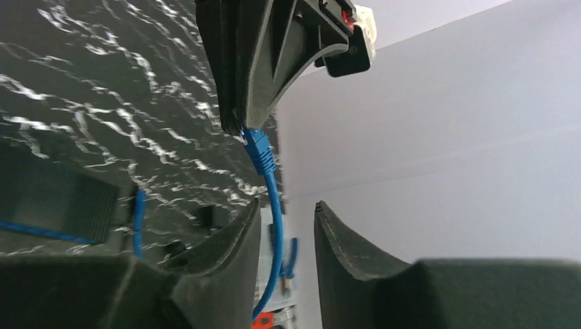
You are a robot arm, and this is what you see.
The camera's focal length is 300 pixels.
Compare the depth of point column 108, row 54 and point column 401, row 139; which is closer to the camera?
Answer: point column 108, row 54
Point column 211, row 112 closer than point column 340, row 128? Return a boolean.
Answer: True
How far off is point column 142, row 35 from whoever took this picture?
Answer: Roughly 18.6 in.
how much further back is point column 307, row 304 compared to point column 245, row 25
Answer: My estimate is 24.0 in.
